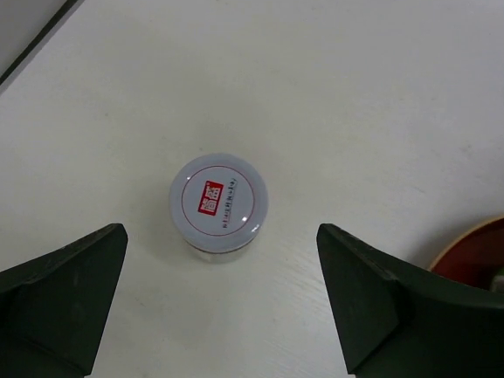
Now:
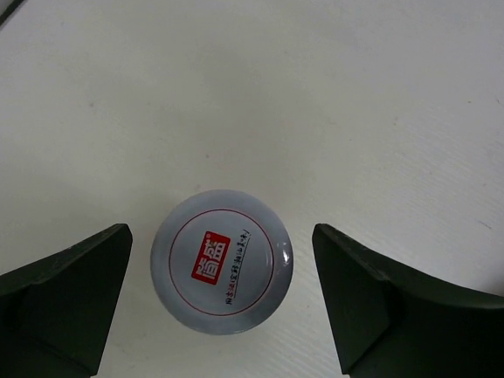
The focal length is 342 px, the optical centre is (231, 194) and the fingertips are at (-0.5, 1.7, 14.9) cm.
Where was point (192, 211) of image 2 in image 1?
[196, 168]
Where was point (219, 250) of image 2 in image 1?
[216, 192]
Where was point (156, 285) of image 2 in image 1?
[173, 219]
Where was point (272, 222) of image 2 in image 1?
[252, 173]
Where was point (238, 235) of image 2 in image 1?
[229, 182]
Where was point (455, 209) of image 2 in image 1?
[396, 180]
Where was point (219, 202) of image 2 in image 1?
[214, 161]
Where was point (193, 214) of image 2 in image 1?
[196, 170]
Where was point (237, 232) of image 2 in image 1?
[227, 180]
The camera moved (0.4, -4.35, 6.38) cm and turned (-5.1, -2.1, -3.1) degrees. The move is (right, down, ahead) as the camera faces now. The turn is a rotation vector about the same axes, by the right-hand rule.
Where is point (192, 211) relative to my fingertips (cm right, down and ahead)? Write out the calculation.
In image 1: (196, 168)
Lens distortion: small
Without the rotation = (196, 168) rotated by (5.1, 2.1, 3.1) degrees = (211, 136)
Disparity in y = 136 − 211 = -75 px
Pixels from centre = 136 − 194 = -58 px
Depth = (focal length × move down − pixels from centre × move ahead) / disparity = (342 × (-4.35) − (-58) × 6.38) / (-75) = (-1487.7 − (-370.04)) / (-75) = -1117.66 / (-75) = 14.9 cm
Right of the camera = (x − centre x) × depth / focal length = (192 − 231) × 14.9 / 342 = -1.7 cm
Down from the camera = (y − centre y) × depth / focal length = (211 − 194) × 14.9 / 342 = 0.7 cm
Offset = (right, down, depth) − fingertips = (-1.7, 0.7, 14.9) − (-0.5, 1.7, 14.9) = (-1.2, -1.0, 0.0) cm
Would the fingertips close on that exact spot? maybe
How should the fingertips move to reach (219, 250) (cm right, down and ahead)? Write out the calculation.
In image 1: (216, 192)
Lens distortion: small
Without the rotation = (216, 192) rotated by (5.1, 2.1, 3.1) degrees = (229, 161)
Disparity in y = 161 − 250 = -89 px
Pixels from centre = 161 − 194 = -33 px
Depth = (focal length × move down − pixels from centre × move ahead) / disparity = (342 × (-4.35) − (-33) × 6.38) / (-89) = (-1487.7 − (-210.54)) / (-89) = -1277.16 / (-89) = 14.4 cm
Right of the camera = (x − centre x) × depth / focal length = (219 − 231) × 14.4 / 342 = -0.5 cm
Down from the camera = (y − centre y) × depth / focal length = (250 − 194) × 14.4 / 342 = 2.4 cm
Offset = (right, down, depth) − fingertips = (-0.5, 2.4, 14.4) − (-0.5, 1.7, 14.9) = (0.0, 0.7, -0.5) cm
Would the fingertips close on that exact spot? yes
